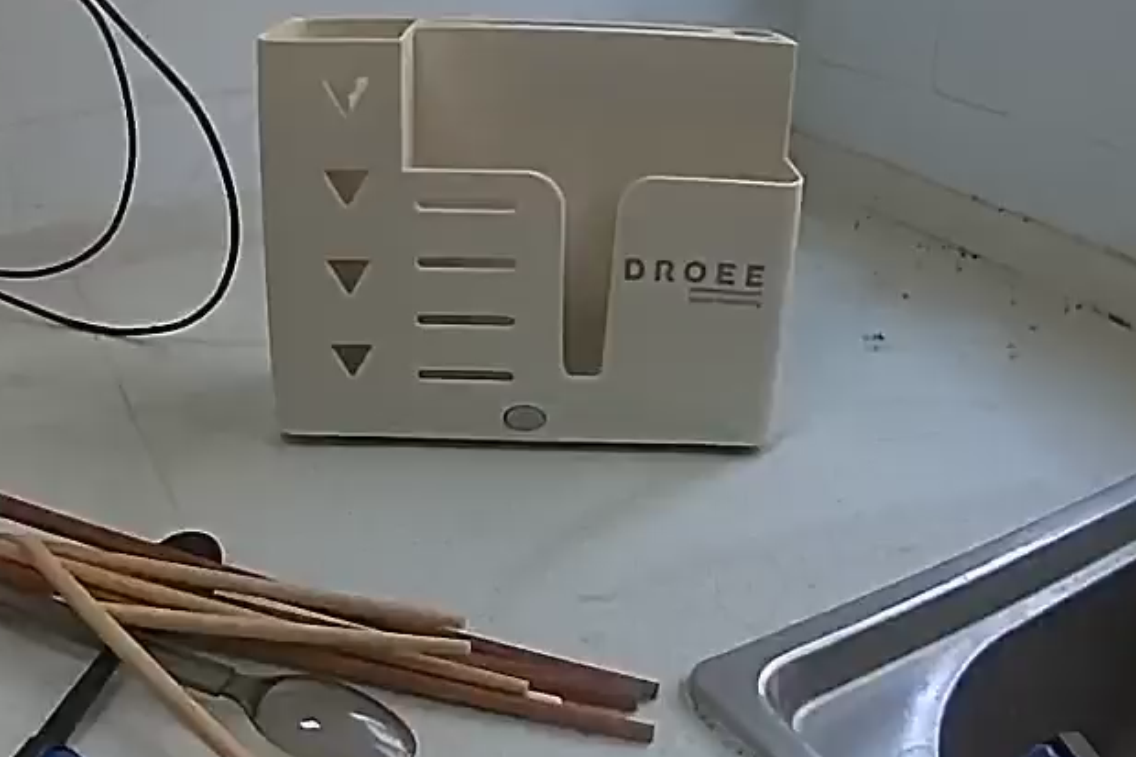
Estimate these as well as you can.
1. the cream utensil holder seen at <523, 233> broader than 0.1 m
yep
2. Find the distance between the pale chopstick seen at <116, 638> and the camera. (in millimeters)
about 318 mm
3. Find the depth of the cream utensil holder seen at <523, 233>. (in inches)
about 16.7 in
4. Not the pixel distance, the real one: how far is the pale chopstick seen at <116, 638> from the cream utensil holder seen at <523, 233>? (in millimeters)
about 212 mm
